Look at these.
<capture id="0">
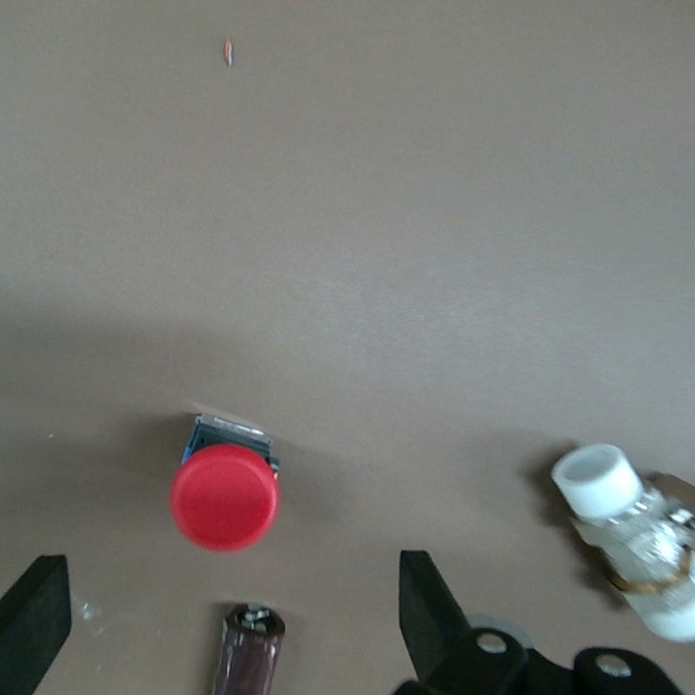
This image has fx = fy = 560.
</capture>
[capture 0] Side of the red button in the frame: left.
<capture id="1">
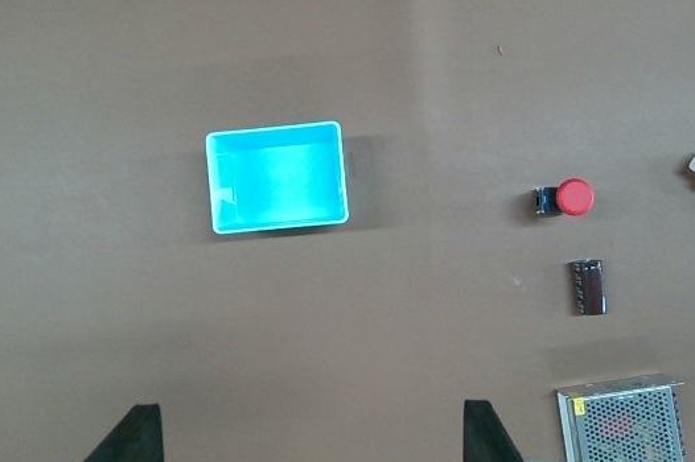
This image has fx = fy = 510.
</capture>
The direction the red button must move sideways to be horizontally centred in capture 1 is left.
